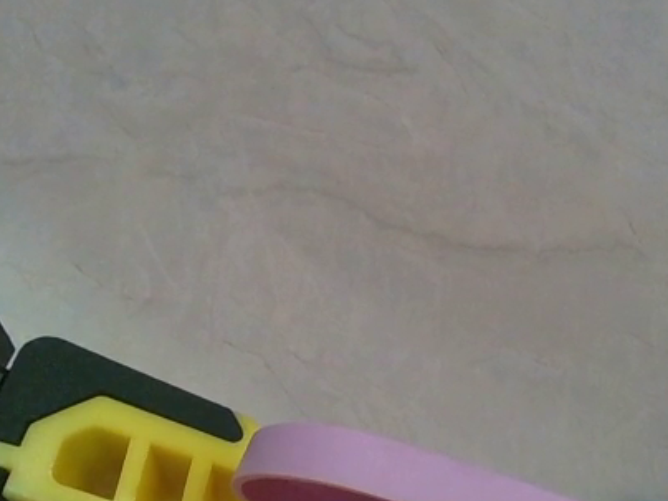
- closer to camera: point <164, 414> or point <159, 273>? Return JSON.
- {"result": "point <164, 414>"}
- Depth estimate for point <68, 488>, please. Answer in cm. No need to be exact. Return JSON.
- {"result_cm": 10}
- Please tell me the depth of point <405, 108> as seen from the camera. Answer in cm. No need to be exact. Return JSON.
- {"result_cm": 47}
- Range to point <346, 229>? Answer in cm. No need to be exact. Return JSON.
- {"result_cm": 43}
